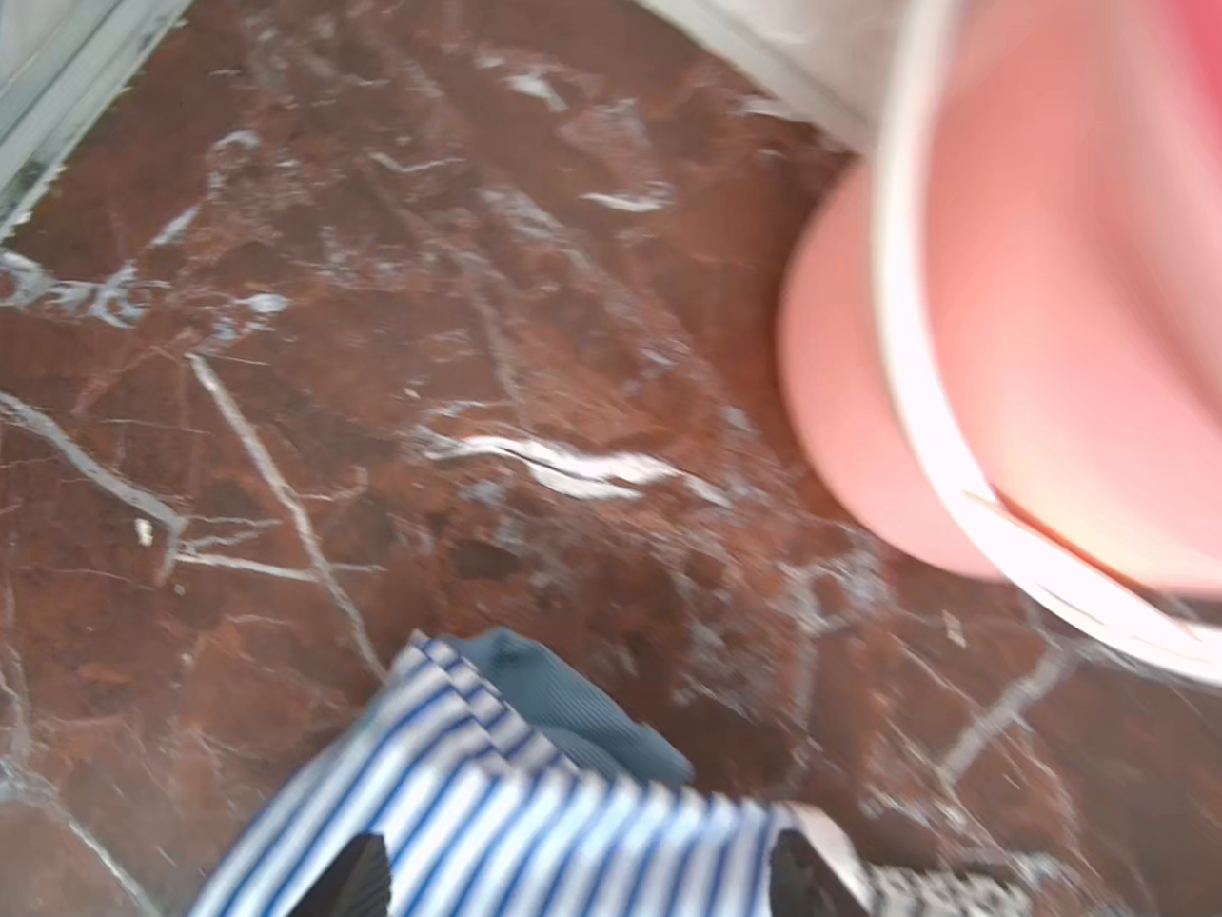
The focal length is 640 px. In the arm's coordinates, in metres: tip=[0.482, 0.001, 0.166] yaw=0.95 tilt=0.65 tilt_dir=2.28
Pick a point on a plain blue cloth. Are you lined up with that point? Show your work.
Plain blue cloth: pixel (568, 709)
Spot straight below the gripper: (524, 759)
Gap right in the picture ~ 0.023 m
Gap up in the picture ~ 0.004 m
Picture right, in the arm's axes = (cos(yaw), sin(yaw)) = (cos(0.95), sin(0.95)) = (0.582, 0.813)
Picture up, in the arm's axes = (-sin(yaw), cos(yaw)) = (-0.813, 0.582)
Move = gap right * picture right + gap up * picture up = 0.023 * (0.582, 0.813) + 0.004 * (-0.813, 0.582) = (0.010, 0.021) m
Goal = tip + move = (0.482, 0.001) + (0.010, 0.021) = (0.492, 0.022) m
Length of the move = sqrt(0.010**2 + 0.021**2) = 0.023 m
Lined up (within 0.02 m)? 0.023 >= 0.02, so no
